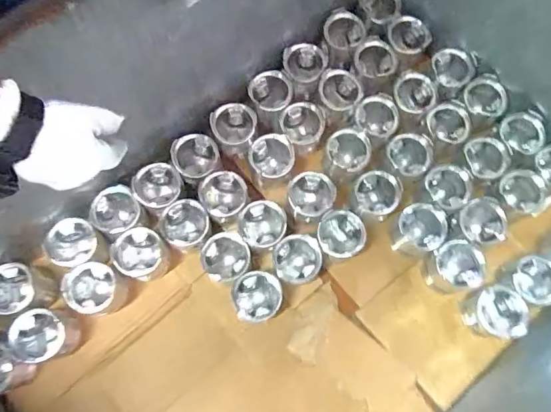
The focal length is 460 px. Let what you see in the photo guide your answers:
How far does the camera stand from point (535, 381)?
67.9 cm

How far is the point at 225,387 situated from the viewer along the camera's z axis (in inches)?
32.32

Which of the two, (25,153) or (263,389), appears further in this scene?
(263,389)

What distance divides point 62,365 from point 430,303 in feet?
2.19

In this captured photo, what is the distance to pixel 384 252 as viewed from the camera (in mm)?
885

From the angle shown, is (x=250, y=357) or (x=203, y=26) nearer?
(x=203, y=26)

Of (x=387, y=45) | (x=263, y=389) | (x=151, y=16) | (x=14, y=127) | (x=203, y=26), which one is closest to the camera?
(x=14, y=127)

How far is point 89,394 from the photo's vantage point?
788mm

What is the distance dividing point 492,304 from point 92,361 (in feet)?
2.35

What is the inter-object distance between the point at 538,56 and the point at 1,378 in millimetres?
1067

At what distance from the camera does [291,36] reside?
35.27 inches

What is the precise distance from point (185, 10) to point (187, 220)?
0.37 meters

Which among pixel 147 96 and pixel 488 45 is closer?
pixel 147 96

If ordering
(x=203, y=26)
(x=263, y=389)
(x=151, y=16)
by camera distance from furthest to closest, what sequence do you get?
(x=263, y=389) → (x=203, y=26) → (x=151, y=16)

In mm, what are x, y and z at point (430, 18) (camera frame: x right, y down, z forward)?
(311, -376, 919)

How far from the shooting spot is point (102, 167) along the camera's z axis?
0.49m

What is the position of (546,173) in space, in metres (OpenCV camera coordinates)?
(0.500, -0.059, 0.847)

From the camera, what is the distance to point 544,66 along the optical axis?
814mm

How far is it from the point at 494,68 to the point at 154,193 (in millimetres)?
691

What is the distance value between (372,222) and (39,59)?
24.53 inches

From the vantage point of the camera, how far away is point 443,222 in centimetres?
81.6

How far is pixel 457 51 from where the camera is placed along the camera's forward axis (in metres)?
0.91

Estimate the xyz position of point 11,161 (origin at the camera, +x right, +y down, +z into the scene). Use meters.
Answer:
(-0.235, -0.040, 0.410)
